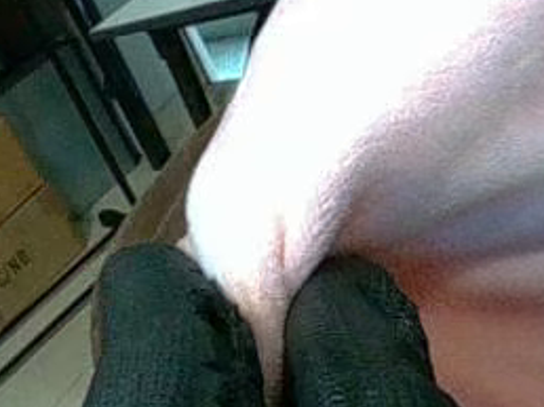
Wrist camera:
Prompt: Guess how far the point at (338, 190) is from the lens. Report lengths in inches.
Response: 3.4 inches.

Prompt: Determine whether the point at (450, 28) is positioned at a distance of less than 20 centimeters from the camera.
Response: Yes.

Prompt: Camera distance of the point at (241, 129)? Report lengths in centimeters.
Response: 9.5 centimeters.

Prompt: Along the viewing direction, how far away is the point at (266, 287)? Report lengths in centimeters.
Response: 8.1 centimeters.

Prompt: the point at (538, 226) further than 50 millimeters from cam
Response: Yes.

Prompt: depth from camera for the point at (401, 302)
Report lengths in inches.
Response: 3.2 inches.

